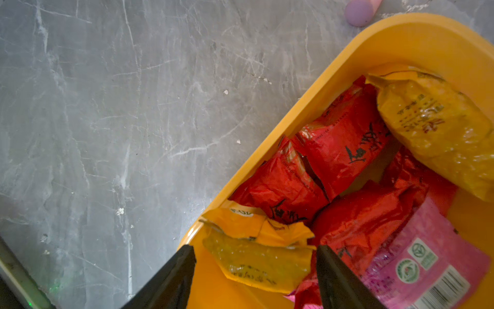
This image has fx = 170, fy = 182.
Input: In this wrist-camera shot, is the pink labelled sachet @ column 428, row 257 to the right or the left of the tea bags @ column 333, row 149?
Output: Right
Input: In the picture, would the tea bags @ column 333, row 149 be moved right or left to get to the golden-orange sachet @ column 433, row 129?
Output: Right
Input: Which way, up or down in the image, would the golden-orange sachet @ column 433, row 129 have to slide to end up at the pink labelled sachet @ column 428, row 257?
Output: Down
